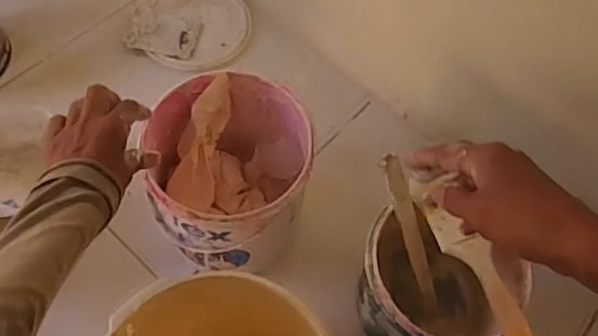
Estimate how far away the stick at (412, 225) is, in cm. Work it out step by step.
Endpoints: (389, 154), (434, 314)
Physical size ≈ 17.8 cm
Apparent size = √((434 − 389)² + (314 − 154)²) = 166 px
Focal length ≈ 570 px
Distance from the camera = focal length × physical size ÷ apparent size = 570 × 17.8 ÷ 166 = 61.1 cm
